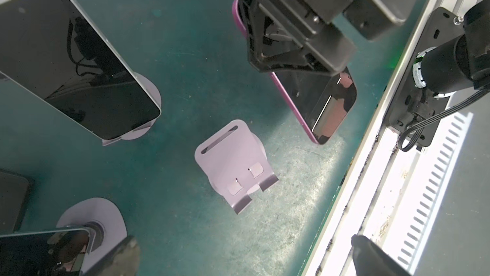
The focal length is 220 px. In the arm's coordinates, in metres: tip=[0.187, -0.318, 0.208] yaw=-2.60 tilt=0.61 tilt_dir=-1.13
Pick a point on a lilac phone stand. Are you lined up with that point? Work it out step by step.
Lilac phone stand: pixel (233, 164)
Where the gripper would land if it went straight down: (233, 197)
Error right in the picture: about -0.001 m
Error up in the picture: about 0.032 m
Picture right, in the arm's axes = (cos(yaw), sin(yaw)) = (cos(-2.60), sin(-2.60)) = (-0.857, -0.516)
Picture up, in the arm's axes = (-sin(yaw), cos(yaw)) = (0.516, -0.857)
Move = error right * picture right + error up * picture up = -0.001 * (-0.857, -0.516) + 0.032 * (0.516, -0.857) = (0.017, -0.027) m
New position = tip + move = (0.187, -0.318) + (0.017, -0.027) = (0.204, -0.345) m
Distance to move = sqrt(0.017^2 + (-0.027)^2) = 0.032 m
Lined up (within 0.02 m)? 0.032 >= 0.02, so no
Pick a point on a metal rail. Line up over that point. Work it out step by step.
Metal rail: pixel (376, 174)
Where the gripper would land if it went straight down: (233, 197)
Error right in the picture: about 0.203 m
Error up in the picture: about 0.016 m
Picture right, in the arm's axes = (cos(yaw), sin(yaw)) = (cos(-2.60), sin(-2.60)) = (-0.857, -0.516)
Picture up, in the arm's axes = (-sin(yaw), cos(yaw)) = (0.516, -0.857)
Move = error right * picture right + error up * picture up = 0.203 * (-0.857, -0.516) + 0.016 * (0.516, -0.857) = (-0.166, -0.118) m
New position = tip + move = (0.187, -0.318) + (-0.166, -0.118) = (0.021, -0.436) m
Distance to move = sqrt((-0.166)^2 + (-0.118)^2) = 0.204 m
Lined up before moving (within 0.02 m)? 0.204 >= 0.02, so no
